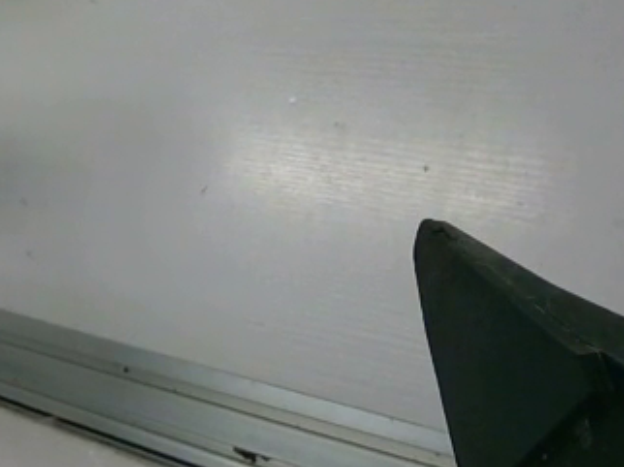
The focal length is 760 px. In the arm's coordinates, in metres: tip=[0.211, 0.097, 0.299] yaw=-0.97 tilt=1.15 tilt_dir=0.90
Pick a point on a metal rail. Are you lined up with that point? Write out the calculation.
Metal rail: pixel (227, 427)
Where the gripper would land, going straight down: (523, 268)
Offset right in the image ≈ -0.182 m
Offset up in the image ≈ -0.096 m
Image right, in the arm's axes = (cos(yaw), sin(yaw)) = (cos(-0.97), sin(-0.97)) = (0.565, -0.825)
Image up, in the arm's axes = (-sin(yaw), cos(yaw)) = (0.825, 0.565)
Move = offset right · image right + offset up · image up = -0.182 · (0.565, -0.825) + (-0.096) · (0.825, 0.565) = (-0.182, 0.096) m
Target = tip + move = (0.211, 0.097) + (-0.182, 0.096) = (0.029, 0.193) m
Length of the move = √((-0.182)² + 0.096²) = 0.206 m
Lined up (within 0.02 m)? 0.206 ≥ 0.02, so no
